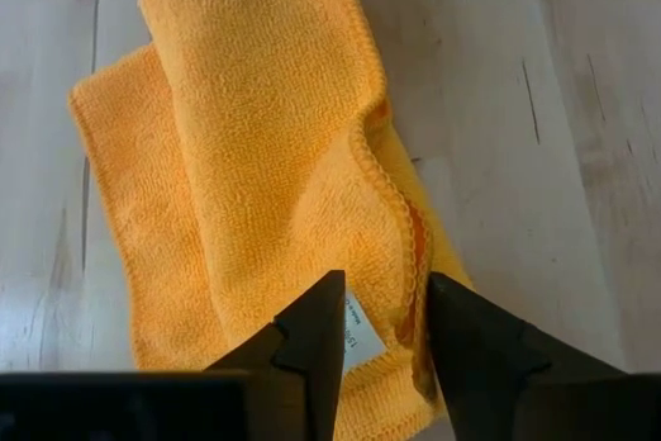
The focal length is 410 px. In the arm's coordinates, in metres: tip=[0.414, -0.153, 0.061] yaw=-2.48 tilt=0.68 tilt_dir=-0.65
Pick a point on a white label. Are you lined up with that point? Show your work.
White label: at (367, 342)
Where the gripper would land, going straight down: (387, 289)
Error right in the image ~ -0.007 m
Error up in the image ~ -0.014 m
Image right, in the arm's axes = (cos(yaw), sin(yaw)) = (cos(-2.48), sin(-2.48)) = (-0.789, -0.614)
Image up, in the arm's axes = (-sin(yaw), cos(yaw)) = (0.614, -0.789)
Move = error right * image right + error up * image up = -0.007 * (-0.789, -0.614) + (-0.014) * (0.614, -0.789) = (-0.003, 0.015) m
Goal = tip + move = (0.414, -0.153) + (-0.003, 0.015) = (0.411, -0.138) m
Distance to move = sqrt((-0.003)**2 + 0.015**2) = 0.015 m
Lined up (within 0.02 m)? 0.015 < 0.02, so yes
